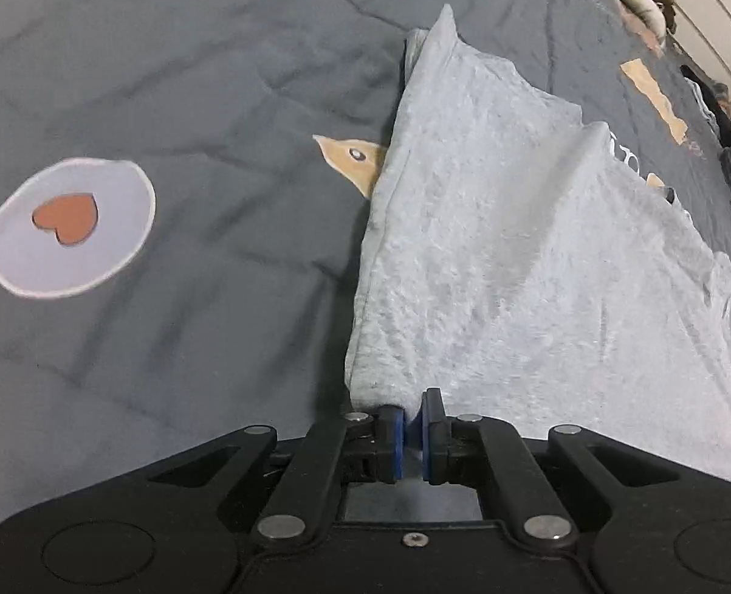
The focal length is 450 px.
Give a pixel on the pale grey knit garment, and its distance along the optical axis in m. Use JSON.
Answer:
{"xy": [525, 262], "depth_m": 0.234}

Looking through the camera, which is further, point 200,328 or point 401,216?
point 401,216

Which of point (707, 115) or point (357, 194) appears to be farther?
point (707, 115)

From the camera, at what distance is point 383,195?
21.0 centimetres

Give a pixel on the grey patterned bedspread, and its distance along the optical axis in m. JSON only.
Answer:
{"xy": [130, 67], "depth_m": 0.184}

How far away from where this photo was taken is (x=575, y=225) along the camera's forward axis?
284 mm

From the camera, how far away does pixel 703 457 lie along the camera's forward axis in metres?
0.261

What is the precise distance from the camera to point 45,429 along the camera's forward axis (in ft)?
0.388

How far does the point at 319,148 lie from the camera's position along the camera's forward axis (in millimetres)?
220

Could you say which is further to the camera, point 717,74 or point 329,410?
point 717,74

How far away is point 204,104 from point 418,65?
0.448ft

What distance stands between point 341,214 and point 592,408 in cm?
16.8

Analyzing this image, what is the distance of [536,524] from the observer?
60mm

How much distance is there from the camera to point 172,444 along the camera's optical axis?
0.456 feet

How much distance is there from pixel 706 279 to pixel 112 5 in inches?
21.75

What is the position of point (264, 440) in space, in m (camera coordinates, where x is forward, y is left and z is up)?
(0.095, 0.023, -0.031)

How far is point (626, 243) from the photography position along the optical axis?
0.325m

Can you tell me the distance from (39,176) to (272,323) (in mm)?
118

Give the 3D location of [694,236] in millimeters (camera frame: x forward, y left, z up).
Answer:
(383, -342, 62)
